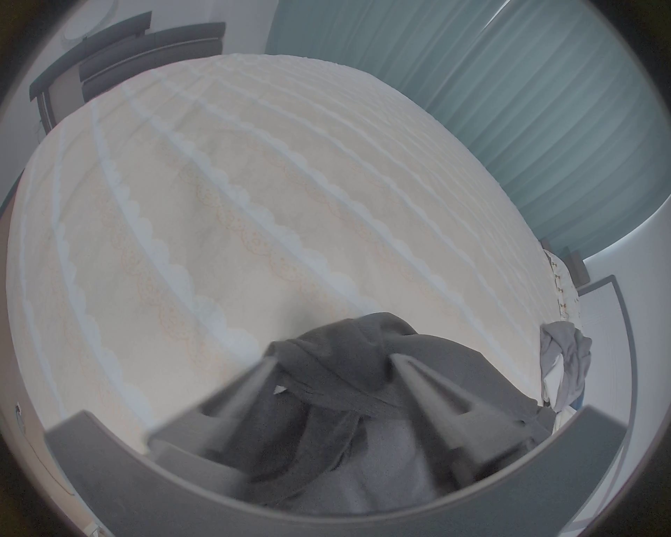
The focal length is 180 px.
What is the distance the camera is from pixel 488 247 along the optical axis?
270mm

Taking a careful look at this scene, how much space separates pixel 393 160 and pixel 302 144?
0.472 feet

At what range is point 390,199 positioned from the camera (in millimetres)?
199

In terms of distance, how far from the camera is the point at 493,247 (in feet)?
0.93

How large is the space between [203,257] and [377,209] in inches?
6.43

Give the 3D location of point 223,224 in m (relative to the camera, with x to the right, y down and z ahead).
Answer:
(-0.081, -0.032, 0.119)

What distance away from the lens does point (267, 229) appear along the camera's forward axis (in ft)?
0.43

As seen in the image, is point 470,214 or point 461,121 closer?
point 470,214

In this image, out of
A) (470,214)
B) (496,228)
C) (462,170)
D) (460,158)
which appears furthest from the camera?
(460,158)

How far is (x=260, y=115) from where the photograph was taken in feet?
0.60

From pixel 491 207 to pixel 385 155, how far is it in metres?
0.40

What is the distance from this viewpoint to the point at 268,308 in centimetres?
11.0

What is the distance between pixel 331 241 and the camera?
146 millimetres

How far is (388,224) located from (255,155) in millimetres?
151

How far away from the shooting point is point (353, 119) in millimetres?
267

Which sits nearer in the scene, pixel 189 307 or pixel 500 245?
pixel 189 307

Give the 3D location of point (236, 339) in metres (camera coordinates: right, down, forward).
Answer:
(-0.059, 0.043, 0.096)

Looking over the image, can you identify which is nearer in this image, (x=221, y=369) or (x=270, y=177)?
(x=221, y=369)

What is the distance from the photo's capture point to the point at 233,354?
92 mm

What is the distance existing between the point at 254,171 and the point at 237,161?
0.070 feet

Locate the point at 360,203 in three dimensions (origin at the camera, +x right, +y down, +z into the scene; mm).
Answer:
(26, -64, 176)

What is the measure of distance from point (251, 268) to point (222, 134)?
16.3cm

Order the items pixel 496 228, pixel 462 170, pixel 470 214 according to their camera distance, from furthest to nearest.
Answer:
pixel 462 170 > pixel 496 228 > pixel 470 214
